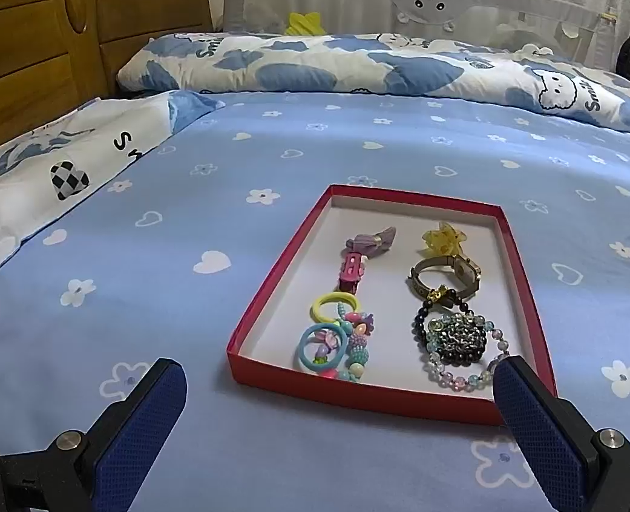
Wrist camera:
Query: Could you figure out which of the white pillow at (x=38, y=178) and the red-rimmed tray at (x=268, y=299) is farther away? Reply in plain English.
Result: Between the white pillow at (x=38, y=178) and the red-rimmed tray at (x=268, y=299), the one lying at greater depth is the white pillow.
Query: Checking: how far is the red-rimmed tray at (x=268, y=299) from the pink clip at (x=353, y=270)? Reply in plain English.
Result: The vector from the red-rimmed tray at (x=268, y=299) to the pink clip at (x=353, y=270) has a length of 0.080 m.
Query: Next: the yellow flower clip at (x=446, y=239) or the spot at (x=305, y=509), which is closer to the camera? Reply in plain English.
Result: When the yellow flower clip at (x=446, y=239) and the spot at (x=305, y=509) are compared by distance to the camera, the closer is the spot at (x=305, y=509).
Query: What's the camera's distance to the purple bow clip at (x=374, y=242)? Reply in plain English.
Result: From the viewpoint of this photo, the purple bow clip at (x=374, y=242) is 0.355 m away.
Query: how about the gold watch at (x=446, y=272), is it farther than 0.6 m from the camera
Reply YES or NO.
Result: NO
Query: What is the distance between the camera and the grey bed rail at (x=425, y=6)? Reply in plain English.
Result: The estimated depth of the grey bed rail at (x=425, y=6) from the camera is 1.310 m.
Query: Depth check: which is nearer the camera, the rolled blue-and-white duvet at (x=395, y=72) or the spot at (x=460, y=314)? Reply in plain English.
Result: In the comparison between the rolled blue-and-white duvet at (x=395, y=72) and the spot at (x=460, y=314), the closer to the camera is the spot at (x=460, y=314).
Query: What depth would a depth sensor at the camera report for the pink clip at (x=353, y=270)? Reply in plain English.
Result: As far as I can tell, the pink clip at (x=353, y=270) is 0.326 m from the camera.
